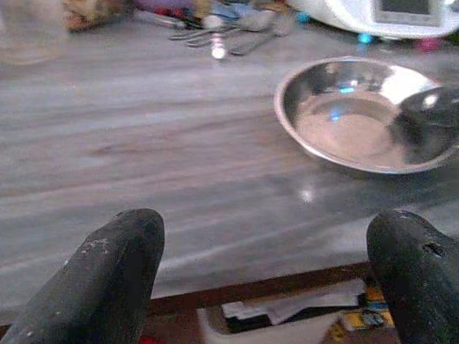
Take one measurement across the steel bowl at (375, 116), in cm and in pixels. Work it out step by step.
Actual size ≈ 14.0 cm
Edges: (275, 94), (455, 135)
Size in the image = √((455 - 275)² + (135 - 94)²) = 185 px
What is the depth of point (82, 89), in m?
0.32
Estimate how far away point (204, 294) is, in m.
0.19
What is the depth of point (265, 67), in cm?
40.0
